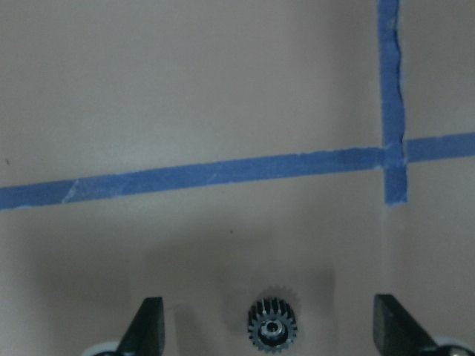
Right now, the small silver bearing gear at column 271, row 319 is 1.4 cm from the gripper tips.
